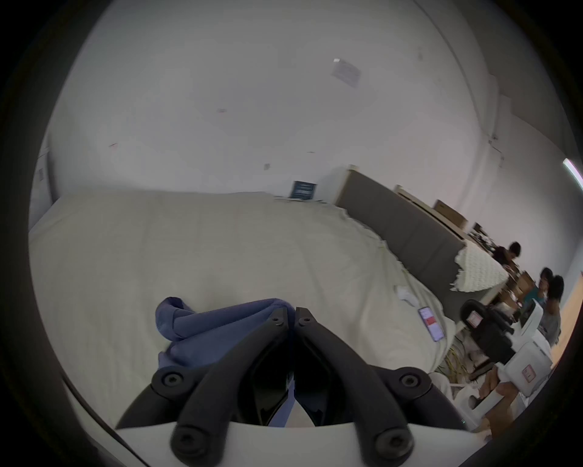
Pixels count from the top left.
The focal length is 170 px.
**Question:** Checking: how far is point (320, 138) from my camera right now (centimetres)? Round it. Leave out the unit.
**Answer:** 102

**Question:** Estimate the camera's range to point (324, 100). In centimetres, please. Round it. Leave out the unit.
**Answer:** 86

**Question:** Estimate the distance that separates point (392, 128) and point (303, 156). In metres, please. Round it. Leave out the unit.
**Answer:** 0.89

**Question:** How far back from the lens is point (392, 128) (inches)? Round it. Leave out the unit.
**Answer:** 45

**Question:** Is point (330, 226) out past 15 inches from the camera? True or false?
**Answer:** True

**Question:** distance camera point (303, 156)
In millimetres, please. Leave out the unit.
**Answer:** 1058

